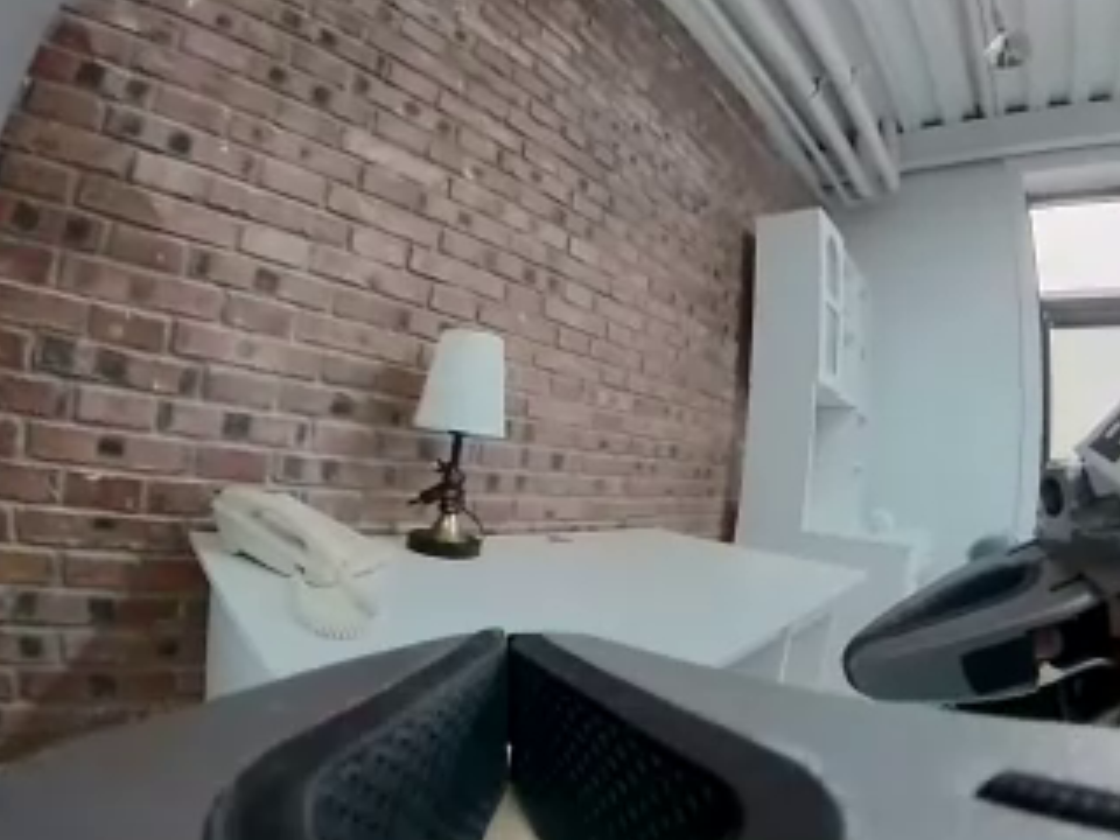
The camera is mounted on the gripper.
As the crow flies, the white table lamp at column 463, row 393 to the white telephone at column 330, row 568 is 14 inches.
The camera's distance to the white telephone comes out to 23 inches.
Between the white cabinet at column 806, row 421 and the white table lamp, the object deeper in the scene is the white cabinet.
